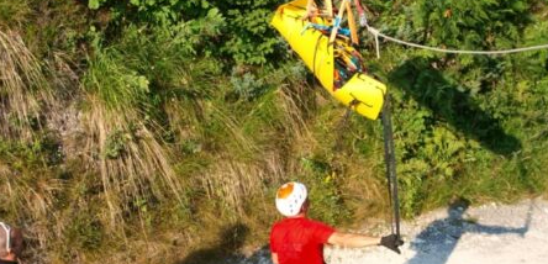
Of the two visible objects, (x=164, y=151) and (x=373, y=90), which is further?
(x=164, y=151)

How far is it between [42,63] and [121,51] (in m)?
0.78

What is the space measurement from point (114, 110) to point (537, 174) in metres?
4.72

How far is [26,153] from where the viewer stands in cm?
703

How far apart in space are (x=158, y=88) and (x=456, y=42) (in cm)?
344

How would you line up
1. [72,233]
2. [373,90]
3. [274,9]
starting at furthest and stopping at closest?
[274,9] > [72,233] > [373,90]

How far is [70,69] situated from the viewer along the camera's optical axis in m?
7.46

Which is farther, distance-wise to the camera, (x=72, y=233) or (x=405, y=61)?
(x=405, y=61)

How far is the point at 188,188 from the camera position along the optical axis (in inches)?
292

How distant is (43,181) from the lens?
23.0ft

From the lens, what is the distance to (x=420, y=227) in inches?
316

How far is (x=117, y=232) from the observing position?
7105mm

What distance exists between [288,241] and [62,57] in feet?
11.9

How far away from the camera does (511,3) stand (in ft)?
30.0

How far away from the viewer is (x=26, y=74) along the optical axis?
712 cm

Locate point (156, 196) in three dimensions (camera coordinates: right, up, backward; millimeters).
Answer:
(-1107, -608, -7336)

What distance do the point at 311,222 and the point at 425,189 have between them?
3675mm

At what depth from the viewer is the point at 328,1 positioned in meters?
6.20

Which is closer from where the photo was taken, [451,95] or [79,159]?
[79,159]

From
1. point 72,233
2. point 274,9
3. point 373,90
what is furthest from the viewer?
point 274,9

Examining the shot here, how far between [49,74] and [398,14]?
13.2 feet

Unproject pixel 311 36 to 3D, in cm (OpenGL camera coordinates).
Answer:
(30, 77, -623)

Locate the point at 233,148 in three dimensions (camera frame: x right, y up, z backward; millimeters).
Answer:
(-394, -163, -7647)
